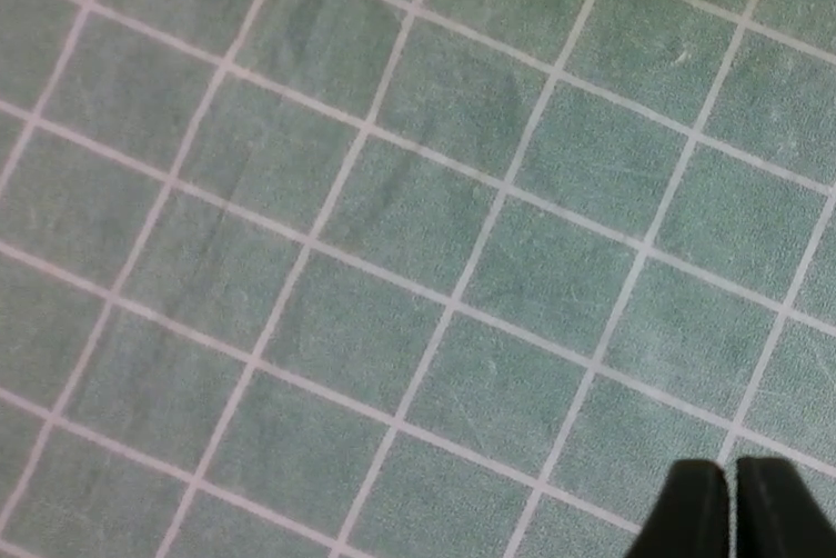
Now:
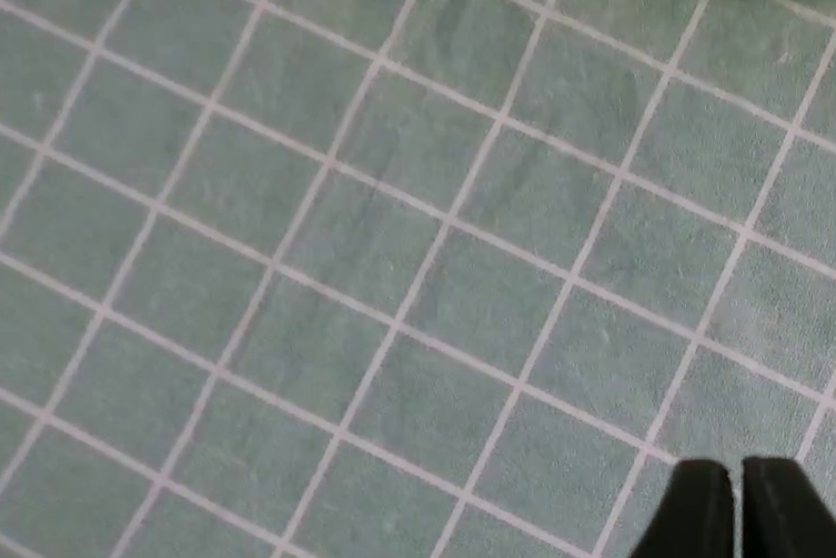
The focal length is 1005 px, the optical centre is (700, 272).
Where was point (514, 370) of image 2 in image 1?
[390, 407]
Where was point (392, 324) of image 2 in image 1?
[249, 360]
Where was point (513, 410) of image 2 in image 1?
[389, 451]
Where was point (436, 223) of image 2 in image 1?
[296, 247]
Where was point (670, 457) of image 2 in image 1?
[566, 495]
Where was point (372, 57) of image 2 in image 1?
[217, 62]
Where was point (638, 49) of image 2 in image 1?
[520, 50]
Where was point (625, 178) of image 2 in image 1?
[510, 193]
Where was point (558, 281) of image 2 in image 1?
[438, 308]
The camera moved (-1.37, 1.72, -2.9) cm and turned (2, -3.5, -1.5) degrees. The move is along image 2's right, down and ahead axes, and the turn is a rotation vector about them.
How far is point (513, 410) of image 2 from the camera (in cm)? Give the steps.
In image 1: (389, 451)
Lens distortion: small
Without the rotation = (389, 451) rotated by (-2, 3.5, 1.5) degrees = (448, 477)
Disparity in y = 477 − 410 = 67 px
Pixels from centre = 477 − 272 = 205 px
Depth = (focal length × move down − pixels from centre × move ahead) / disparity = (1005 × 1.72 − 205 × (-2.9)) / 67 = (1728.6 − (-594.5)) / 67 = 2323.1 / 67 = 34.7 cm
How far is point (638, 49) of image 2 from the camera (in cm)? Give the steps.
In image 1: (520, 50)
Lens distortion: small
Without the rotation = (520, 50) rotated by (-2, 3.5, 1.5) degrees = (589, 85)
Disparity in x = 589 − 638 = -49 px
Pixels from centre = 589 − 700 = -111 px
Depth = (focal length × move right − pixels from centre × move ahead) / disparity = (1005 × (-1.37) − (-111) × (-2.9)) / (-49) = (-1376.85 − 321.9) / (-49) = -1698.75 / (-49) = 34.7 cm
